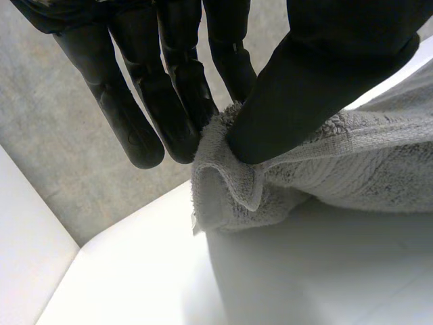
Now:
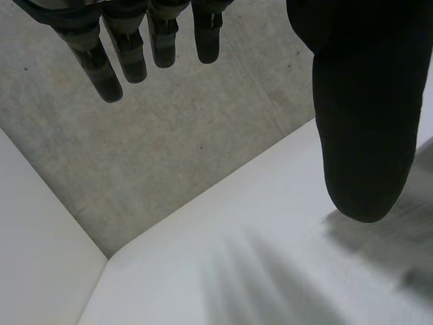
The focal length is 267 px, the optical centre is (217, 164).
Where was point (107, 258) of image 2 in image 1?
[79, 247]
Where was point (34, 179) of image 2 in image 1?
[1, 157]
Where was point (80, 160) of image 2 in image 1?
[55, 141]
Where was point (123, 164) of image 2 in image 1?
[102, 148]
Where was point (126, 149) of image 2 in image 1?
[105, 133]
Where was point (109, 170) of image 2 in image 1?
[86, 154]
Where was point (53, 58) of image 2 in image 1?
[30, 28]
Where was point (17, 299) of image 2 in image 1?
out of view
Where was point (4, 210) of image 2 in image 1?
out of view
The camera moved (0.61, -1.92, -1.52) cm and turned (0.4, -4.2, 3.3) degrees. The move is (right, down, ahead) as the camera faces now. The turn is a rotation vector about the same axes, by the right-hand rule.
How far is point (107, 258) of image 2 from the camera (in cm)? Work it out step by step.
In image 1: (79, 247)
Lens distortion: small
Corrected for the turn = (79, 247) rotated by (-0.4, 4.2, -3.3) degrees = (107, 253)
Shift in y = 253 - 258 = -5 px, too small to triangulate
Estimated depth ≈ 67.1 cm
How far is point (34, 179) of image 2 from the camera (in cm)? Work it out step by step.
In image 1: (1, 157)
Lens distortion: small
Corrected for the turn = (1, 157) rotated by (-0.4, 4.2, -3.3) degrees = (32, 170)
Shift in y = 170 - 179 = -9 px, too small to triangulate
Estimated depth ≈ 59.6 cm
